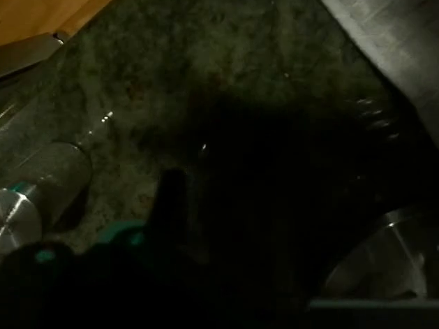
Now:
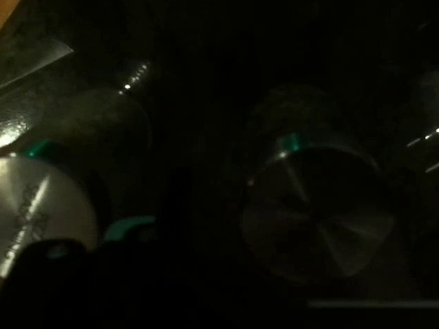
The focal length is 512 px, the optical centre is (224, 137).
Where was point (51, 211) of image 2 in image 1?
[19, 220]
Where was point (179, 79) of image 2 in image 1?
[112, 146]
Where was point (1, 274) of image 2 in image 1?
out of view
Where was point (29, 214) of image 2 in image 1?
[8, 219]
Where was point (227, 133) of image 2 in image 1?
[137, 182]
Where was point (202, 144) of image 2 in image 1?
[120, 186]
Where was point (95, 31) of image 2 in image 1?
[67, 108]
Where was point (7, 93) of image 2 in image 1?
[6, 132]
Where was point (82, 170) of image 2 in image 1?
[39, 202]
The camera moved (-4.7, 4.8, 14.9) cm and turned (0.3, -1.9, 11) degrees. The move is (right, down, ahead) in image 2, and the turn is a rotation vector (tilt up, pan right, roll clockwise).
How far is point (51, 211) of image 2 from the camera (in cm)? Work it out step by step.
Match in image 1: (19, 220)
Lens distortion: small
Corrected for the turn = (19, 220) rotated by (-0.3, 1.9, -11) degrees = (58, 257)
Parallax in y = 257 - 211 = 46 px
Pixels from centre = 257 - 137 = 120 px
Depth = (focal length * move down - pixels from centre * move ahead) / parallax = (512 * 4.8 - 120 * 14.9) / 46 = (2457.6 - 1788) / 46 = 669.6 / 46 = 14.6 cm
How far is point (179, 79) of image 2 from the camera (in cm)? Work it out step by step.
Match in image 1: (112, 146)
Lens distortion: small
Corrected for the turn = (112, 146) rotated by (-0.3, 1.9, -11) degrees = (134, 168)
Parallax in y = 168 - 79 = 89 px
Pixels from centre = 168 - 137 = 31 px
Depth = (focal length * move down - pixels from centre * move ahead) / parallax = (512 * 4.8 - 31 * 14.9) / 89 = (2457.6 - 461.9) / 89 = 1995.7 / 89 = 22.4 cm
